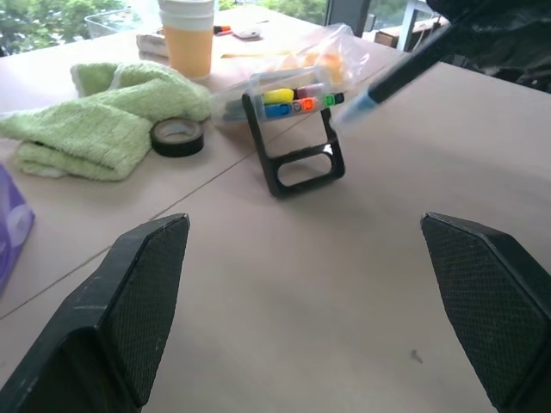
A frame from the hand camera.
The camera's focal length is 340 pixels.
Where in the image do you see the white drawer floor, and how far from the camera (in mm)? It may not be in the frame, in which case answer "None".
None

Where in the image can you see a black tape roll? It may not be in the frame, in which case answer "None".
(177, 136)

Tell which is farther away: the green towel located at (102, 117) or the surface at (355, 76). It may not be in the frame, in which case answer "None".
surface at (355, 76)

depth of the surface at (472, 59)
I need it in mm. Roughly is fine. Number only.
128

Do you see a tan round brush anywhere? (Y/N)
N

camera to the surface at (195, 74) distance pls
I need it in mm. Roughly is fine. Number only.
441

